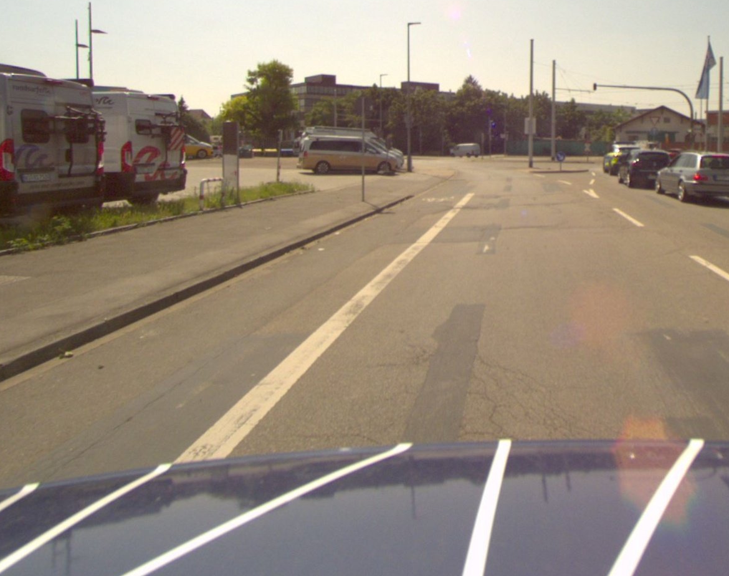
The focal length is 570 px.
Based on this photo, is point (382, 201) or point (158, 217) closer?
point (158, 217)

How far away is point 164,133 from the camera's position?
513 inches

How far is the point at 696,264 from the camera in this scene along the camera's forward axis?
7.18 metres

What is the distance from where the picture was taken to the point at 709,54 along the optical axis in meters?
28.2

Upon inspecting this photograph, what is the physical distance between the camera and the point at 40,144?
399 inches

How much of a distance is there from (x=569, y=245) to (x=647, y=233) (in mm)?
2025

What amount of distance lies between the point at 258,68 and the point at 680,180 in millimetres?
74940

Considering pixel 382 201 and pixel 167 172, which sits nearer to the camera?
pixel 167 172

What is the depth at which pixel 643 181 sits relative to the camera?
713 inches

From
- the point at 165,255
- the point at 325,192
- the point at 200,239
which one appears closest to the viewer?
the point at 165,255

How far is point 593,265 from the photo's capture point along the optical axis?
24.4ft

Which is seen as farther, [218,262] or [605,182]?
[605,182]

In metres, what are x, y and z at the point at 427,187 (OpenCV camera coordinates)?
(2.76, -4.17, 23.94)

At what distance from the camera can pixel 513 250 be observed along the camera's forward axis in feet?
29.4

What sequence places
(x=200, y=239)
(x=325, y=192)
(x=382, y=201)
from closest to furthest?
(x=200, y=239) → (x=382, y=201) → (x=325, y=192)

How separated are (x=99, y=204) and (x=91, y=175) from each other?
55 centimetres

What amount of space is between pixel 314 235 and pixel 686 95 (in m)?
40.5

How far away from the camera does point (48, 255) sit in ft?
30.9

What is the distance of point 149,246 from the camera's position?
1029 cm

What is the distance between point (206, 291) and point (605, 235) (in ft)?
22.1

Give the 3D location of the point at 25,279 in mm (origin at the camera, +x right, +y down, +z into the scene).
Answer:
(-3847, -238, 8141)

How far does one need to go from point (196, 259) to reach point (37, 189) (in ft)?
9.97

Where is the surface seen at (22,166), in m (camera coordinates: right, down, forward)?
(-4.92, -1.95, 9.84)
